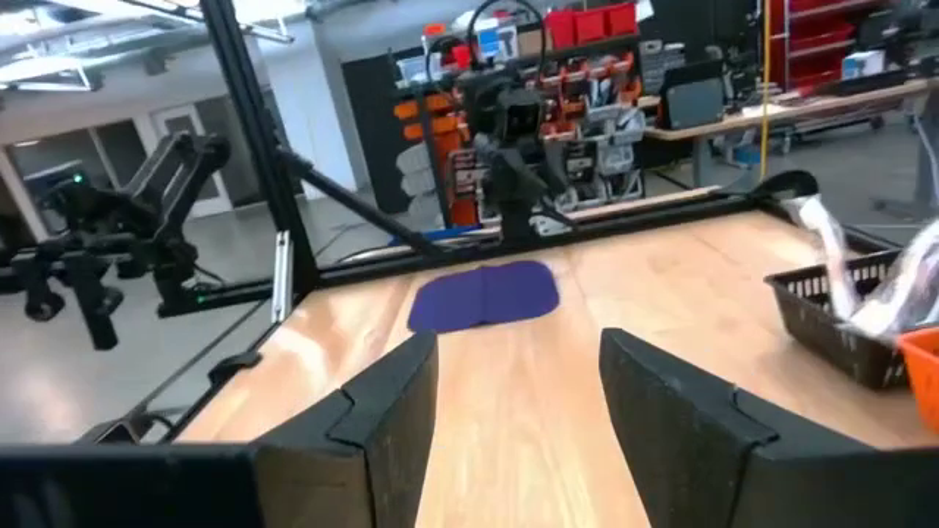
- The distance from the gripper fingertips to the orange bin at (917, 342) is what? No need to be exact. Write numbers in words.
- Twelve inches
